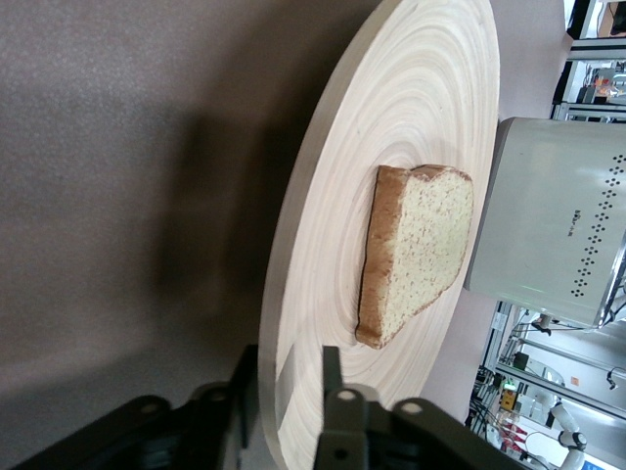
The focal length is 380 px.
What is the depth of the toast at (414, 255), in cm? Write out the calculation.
Real span ≈ 10.9 cm
Edges: (403, 325), (429, 165)
Apparent span = sqrt((429 - 403)^2 + (325 - 165)^2) = 162 px
Depth = focal length * real span / apparent span = 380 * 10.9 / 162 = 25.6 cm
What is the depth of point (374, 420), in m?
0.110
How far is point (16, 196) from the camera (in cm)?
9.1
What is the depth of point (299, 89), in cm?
16.8
